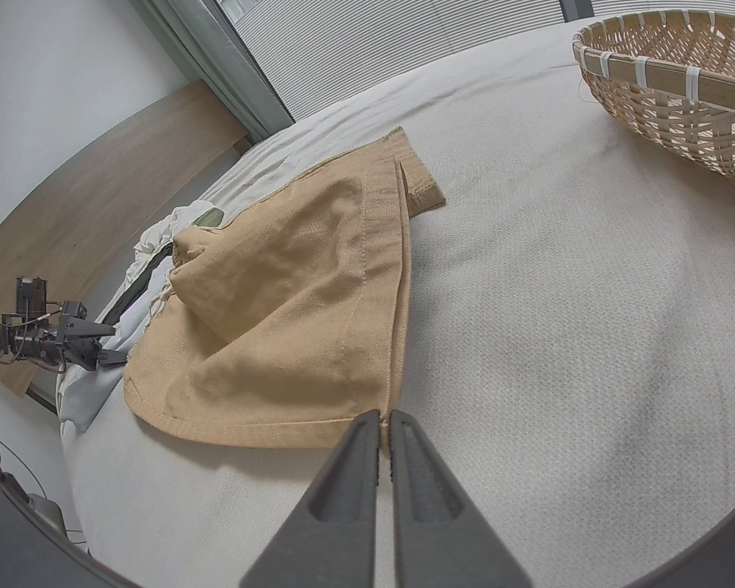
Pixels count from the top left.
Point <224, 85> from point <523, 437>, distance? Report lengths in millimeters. roughly 1637 millimeters
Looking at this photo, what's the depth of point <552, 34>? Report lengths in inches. roughly 18 inches
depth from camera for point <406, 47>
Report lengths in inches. roughly 36 inches
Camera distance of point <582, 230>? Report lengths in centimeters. roughly 13 centimeters
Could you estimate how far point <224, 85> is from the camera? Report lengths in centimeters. roughly 106 centimeters
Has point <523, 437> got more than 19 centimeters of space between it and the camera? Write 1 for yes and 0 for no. 0
